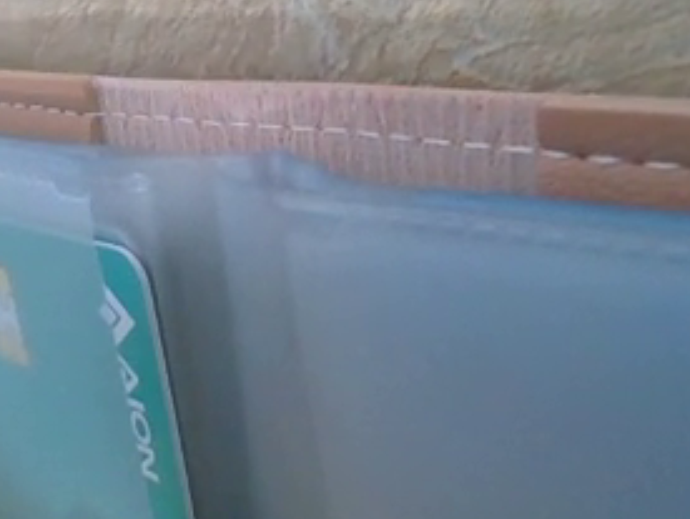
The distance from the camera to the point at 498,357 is 7.0 cm.
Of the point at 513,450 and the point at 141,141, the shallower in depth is the point at 513,450.
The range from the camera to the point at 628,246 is 6.4 cm.
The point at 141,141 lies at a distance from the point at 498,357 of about 4.0 cm.
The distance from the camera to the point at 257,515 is 9.1 cm.
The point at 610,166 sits 6.5 cm from the camera.
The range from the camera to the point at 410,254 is 7.3 cm.
